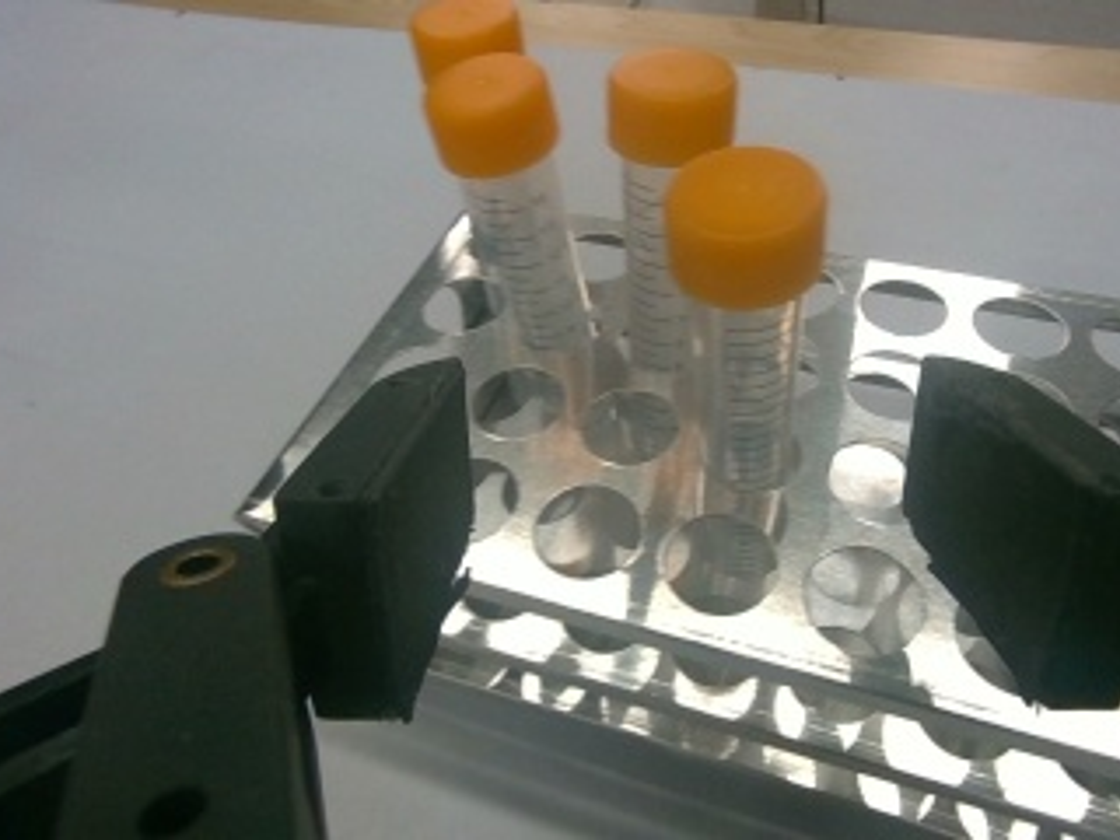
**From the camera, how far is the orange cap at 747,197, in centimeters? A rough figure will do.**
9

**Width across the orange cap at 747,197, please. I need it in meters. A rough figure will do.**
0.02

